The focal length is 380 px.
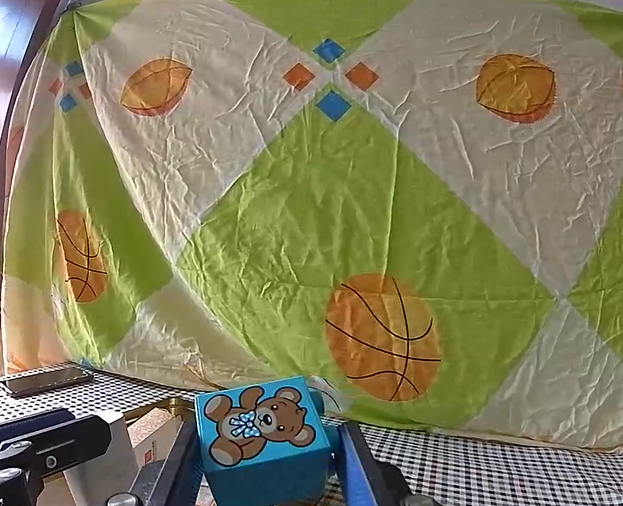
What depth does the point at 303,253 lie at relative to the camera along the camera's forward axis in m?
0.49

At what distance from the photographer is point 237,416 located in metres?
0.10

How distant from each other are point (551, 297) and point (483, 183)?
0.556ft

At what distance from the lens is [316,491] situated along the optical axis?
0.10 m

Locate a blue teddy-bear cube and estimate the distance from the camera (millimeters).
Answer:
(264, 442), 96 millimeters

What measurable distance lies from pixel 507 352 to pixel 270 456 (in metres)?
0.43

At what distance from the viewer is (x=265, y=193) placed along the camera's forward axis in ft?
1.66

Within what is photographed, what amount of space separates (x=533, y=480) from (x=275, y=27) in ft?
2.37

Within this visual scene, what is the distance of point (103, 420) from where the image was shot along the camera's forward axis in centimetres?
13.3

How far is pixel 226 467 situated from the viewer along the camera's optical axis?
3.46 inches

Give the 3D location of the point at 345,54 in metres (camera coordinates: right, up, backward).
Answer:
(0.057, 0.300, -0.507)

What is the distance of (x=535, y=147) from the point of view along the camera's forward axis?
444 millimetres

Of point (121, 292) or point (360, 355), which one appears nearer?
point (360, 355)

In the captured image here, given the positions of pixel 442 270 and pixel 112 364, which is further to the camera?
pixel 112 364

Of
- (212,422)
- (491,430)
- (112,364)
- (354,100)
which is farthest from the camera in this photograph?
(112,364)

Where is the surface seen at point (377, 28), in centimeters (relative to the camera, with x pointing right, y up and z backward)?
(10.9, 35.2, -50.2)

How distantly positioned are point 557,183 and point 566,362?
9.38 inches

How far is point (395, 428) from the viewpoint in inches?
18.39
